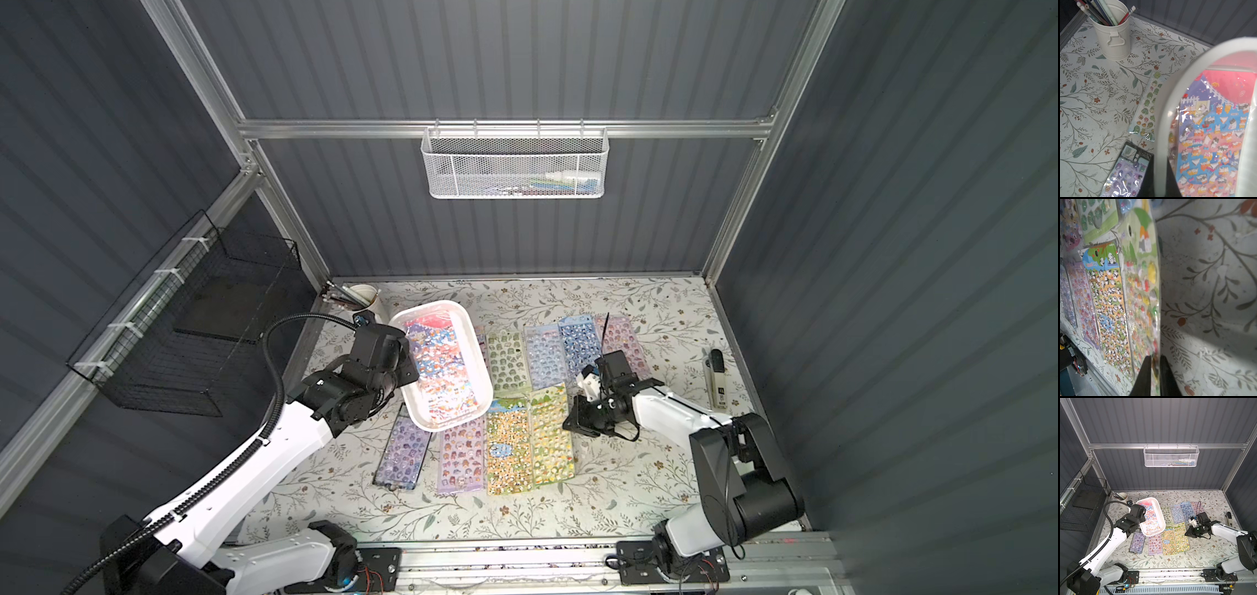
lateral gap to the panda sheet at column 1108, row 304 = left 84 millimetres
